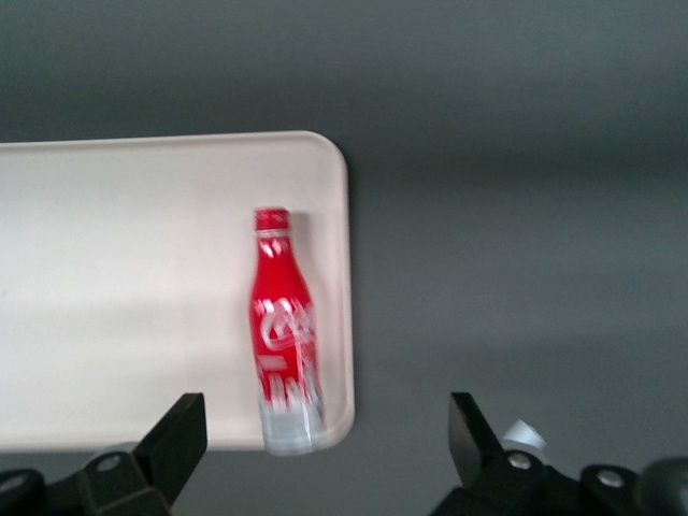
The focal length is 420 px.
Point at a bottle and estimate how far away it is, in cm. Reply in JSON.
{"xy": [281, 324], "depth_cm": 32.4}
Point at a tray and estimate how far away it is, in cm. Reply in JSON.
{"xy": [130, 268], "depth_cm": 37.1}
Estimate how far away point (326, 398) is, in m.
0.371
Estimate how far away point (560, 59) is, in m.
0.354
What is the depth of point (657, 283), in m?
0.358
